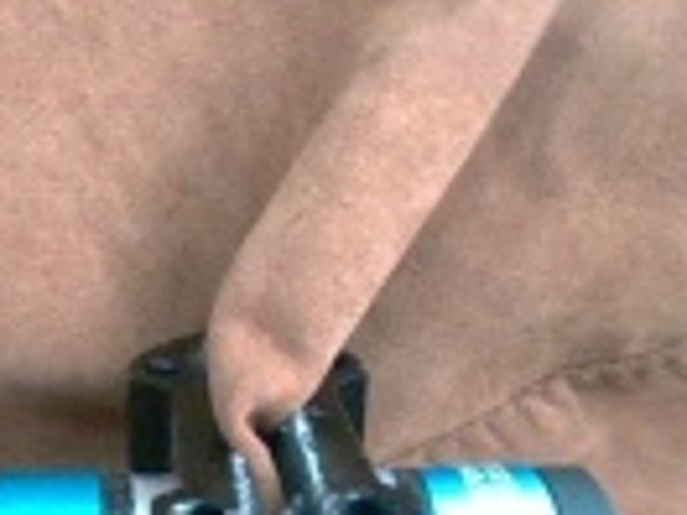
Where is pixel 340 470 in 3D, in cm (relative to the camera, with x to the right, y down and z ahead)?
(0.0, 1.7, 9.1)

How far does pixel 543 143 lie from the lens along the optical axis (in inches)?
6.24

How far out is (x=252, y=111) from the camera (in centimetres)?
14.0

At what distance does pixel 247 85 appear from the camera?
0.460 feet

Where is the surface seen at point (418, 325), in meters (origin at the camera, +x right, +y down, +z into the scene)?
(0.009, 0.009, 0.157)

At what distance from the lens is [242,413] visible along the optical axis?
10.6 centimetres

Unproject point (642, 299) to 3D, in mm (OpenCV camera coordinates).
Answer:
(40, 6, 165)

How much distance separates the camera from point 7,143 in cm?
13.0

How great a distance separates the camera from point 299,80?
14.1 cm

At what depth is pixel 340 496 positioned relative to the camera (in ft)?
0.283

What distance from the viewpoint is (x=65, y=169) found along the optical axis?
0.437ft

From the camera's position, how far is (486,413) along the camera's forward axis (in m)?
0.168
